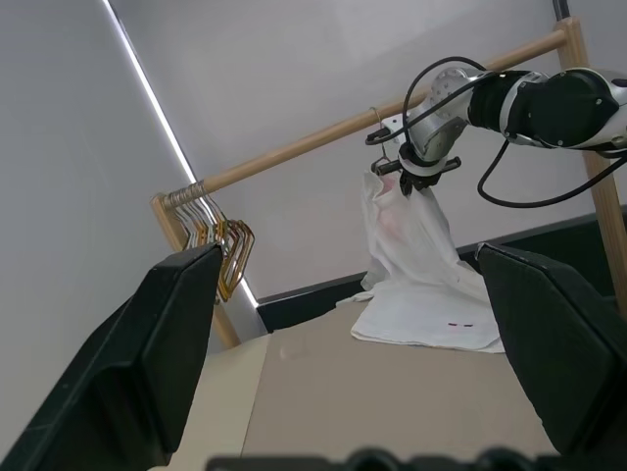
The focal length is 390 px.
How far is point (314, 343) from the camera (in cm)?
64.2
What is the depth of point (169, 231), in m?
0.724
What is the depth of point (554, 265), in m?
0.079
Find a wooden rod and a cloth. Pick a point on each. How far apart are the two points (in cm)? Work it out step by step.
Wooden rod: at (573, 56), depth ≈ 58.3 cm
Cloth: at (429, 301), depth ≈ 60.9 cm
Gap across the image ≈ 43.8 cm
Depth gap = 60.9 − 58.3 = 2.6 cm
Straight-line distance = √(gap across the image² + depth gap²) = √(43.8² + 2.6²) = 43.9 cm
